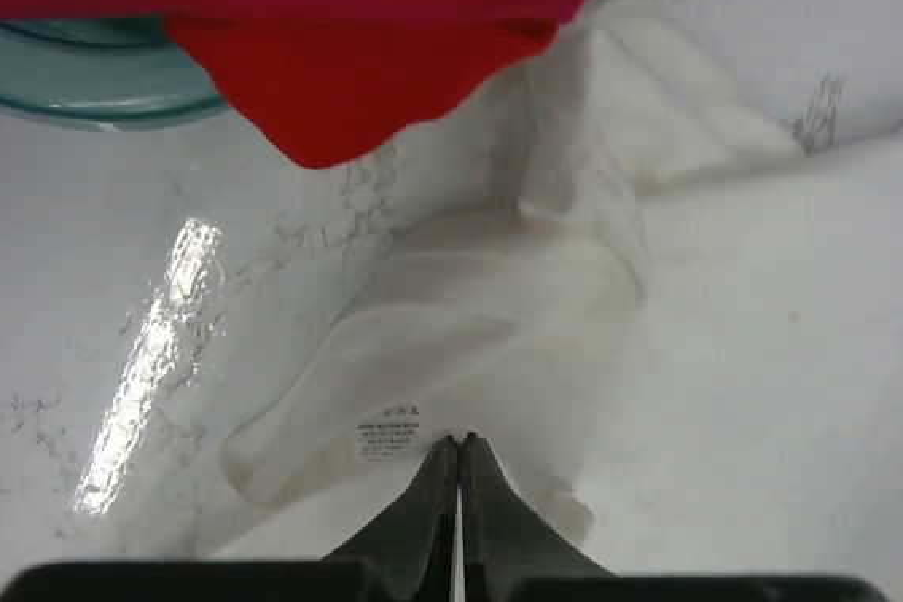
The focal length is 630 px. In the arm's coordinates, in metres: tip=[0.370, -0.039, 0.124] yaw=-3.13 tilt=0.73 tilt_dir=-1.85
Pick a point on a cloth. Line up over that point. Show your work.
Cloth: at (327, 88)
Spot straight below the gripper: (394, 377)
Offset right in the picture ~ -0.027 m
Offset up in the picture ~ 0.082 m
Picture right, in the arm's axes = (cos(yaw), sin(yaw)) = (cos(-3.13), sin(-3.13)) = (-1.000, -0.012)
Picture up, in the arm's axes = (-sin(yaw), cos(yaw)) = (0.012, -1.000)
Move = offset right * picture right + offset up * picture up = -0.027 * (-1.000, -0.012) + 0.082 * (0.012, -1.000) = (0.028, -0.082) m
Goal = tip + move = (0.370, -0.039) + (0.028, -0.082) = (0.398, -0.121) m
Length of the move = sqrt(0.028**2 + (-0.082)**2) = 0.087 m
Already lined up (within 0.02 m)? 0.087 >= 0.02, so no
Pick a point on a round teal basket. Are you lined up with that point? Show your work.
Round teal basket: at (83, 72)
Spot straight below the gripper: (394, 377)
Offset right in the picture ~ -0.080 m
Offset up in the picture ~ 0.087 m
Picture right, in the arm's axes = (cos(yaw), sin(yaw)) = (cos(-3.13), sin(-3.13)) = (-1.000, -0.012)
Picture up, in the arm's axes = (-sin(yaw), cos(yaw)) = (0.012, -1.000)
Move = offset right * picture right + offset up * picture up = -0.080 * (-1.000, -0.012) + 0.087 * (0.012, -1.000) = (0.081, -0.086) m
Goal = tip + move = (0.370, -0.039) + (0.081, -0.086) = (0.451, -0.125) m
Length of the move = sqrt(0.081**2 + (-0.086)**2) = 0.118 m
Lined up (within 0.02 m)? 0.118 >= 0.02, so no
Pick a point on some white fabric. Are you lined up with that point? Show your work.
White fabric: at (703, 341)
Spot straight below the gripper: (394, 377)
Offset right in the picture ~ 0.145 m
Offset up in the picture ~ 0.008 m
Picture right, in the arm's axes = (cos(yaw), sin(yaw)) = (cos(-3.13), sin(-3.13)) = (-1.000, -0.012)
Picture up, in the arm's axes = (-sin(yaw), cos(yaw)) = (0.012, -1.000)
Move = offset right * picture right + offset up * picture up = 0.145 * (-1.000, -0.012) + 0.008 * (0.012, -1.000) = (-0.145, -0.010) m
Goal = tip + move = (0.370, -0.039) + (-0.145, -0.010) = (0.225, -0.049) m
Length of the move = sqrt((-0.145)**2 + (-0.010)**2) = 0.145 m
Lined up (within 0.02 m)? 0.145 >= 0.02, so no
